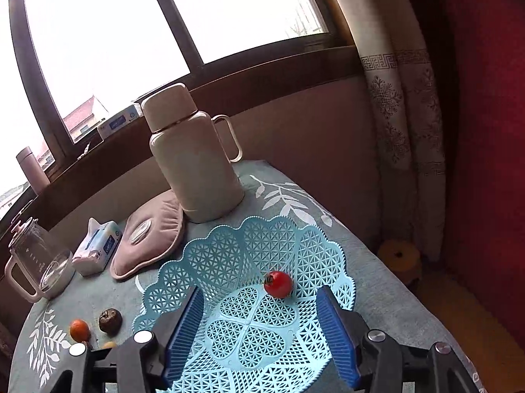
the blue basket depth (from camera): 12.7 centimetres.
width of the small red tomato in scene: 3.2 centimetres.
